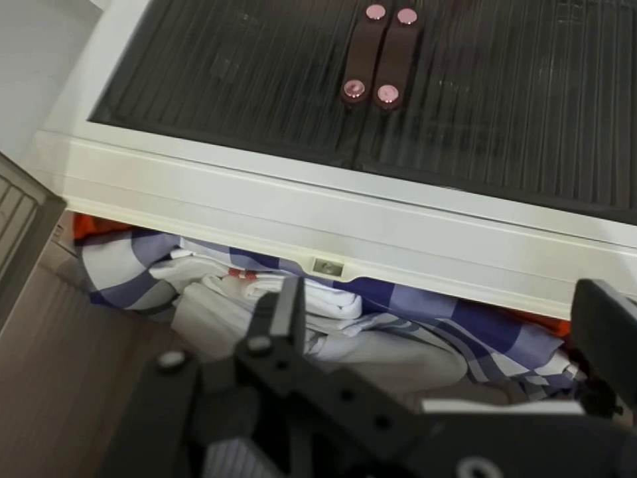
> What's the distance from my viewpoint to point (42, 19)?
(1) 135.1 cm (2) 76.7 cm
2
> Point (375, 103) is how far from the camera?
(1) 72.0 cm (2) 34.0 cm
2
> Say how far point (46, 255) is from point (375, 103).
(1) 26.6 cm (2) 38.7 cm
1
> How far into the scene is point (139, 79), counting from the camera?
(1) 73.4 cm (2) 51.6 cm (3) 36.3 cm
3
